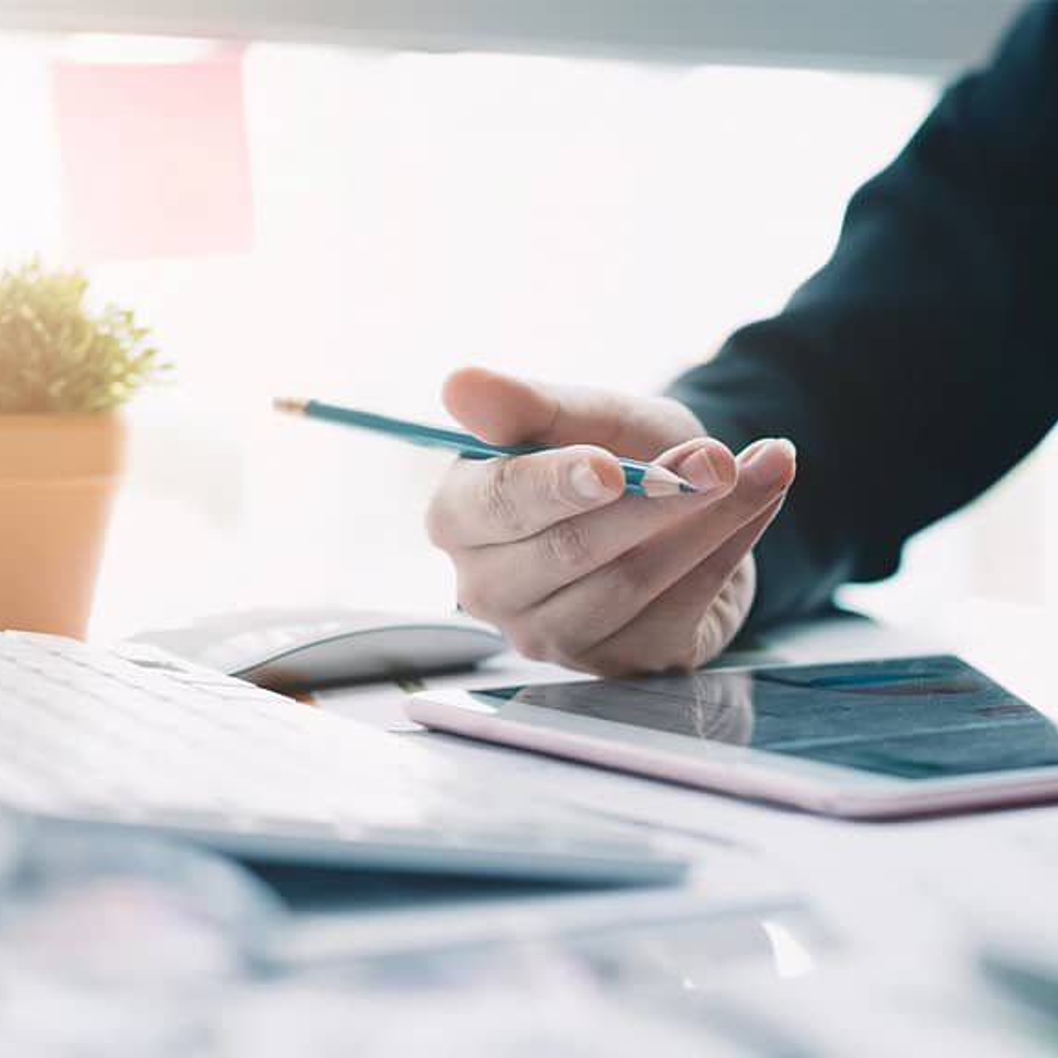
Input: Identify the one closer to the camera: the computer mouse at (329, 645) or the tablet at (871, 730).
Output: The tablet.
